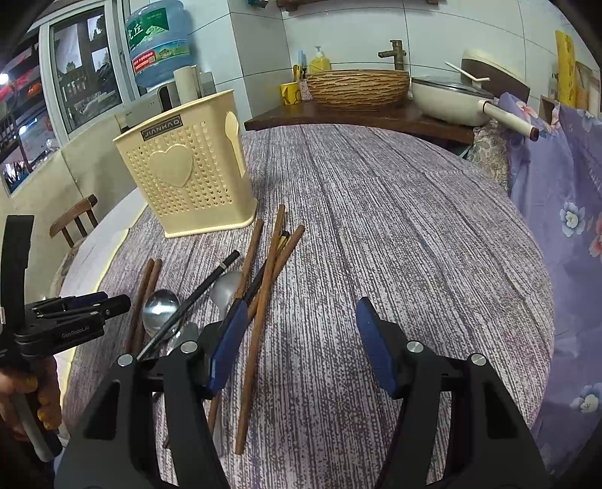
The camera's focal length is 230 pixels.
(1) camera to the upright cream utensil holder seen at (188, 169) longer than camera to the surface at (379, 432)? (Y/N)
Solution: Y
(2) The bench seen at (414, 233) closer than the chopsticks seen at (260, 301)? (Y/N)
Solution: N
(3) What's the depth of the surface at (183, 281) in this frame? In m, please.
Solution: It's about 0.218 meters away.
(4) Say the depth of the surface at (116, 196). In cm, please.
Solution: Around 77.2 centimeters.
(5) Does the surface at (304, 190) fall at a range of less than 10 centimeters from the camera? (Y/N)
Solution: N
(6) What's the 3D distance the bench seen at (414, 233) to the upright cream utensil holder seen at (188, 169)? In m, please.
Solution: I'd say 0.247 meters.
